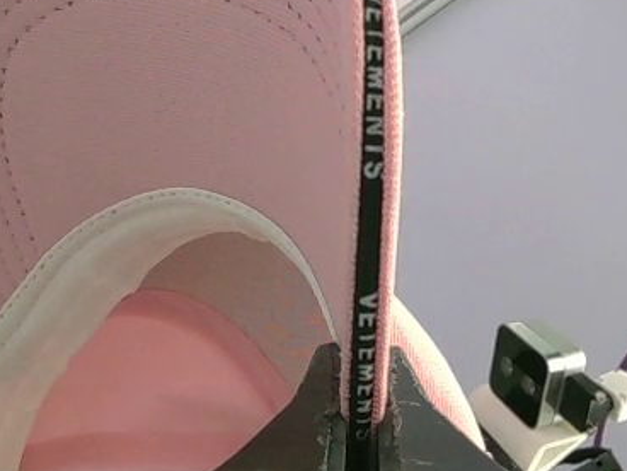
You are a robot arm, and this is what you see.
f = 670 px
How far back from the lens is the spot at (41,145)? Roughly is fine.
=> 184 mm.
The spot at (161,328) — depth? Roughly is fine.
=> 192 mm.
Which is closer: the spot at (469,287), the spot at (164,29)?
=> The spot at (164,29).
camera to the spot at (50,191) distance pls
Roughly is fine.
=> 188 mm.
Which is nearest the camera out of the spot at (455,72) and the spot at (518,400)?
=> The spot at (518,400).
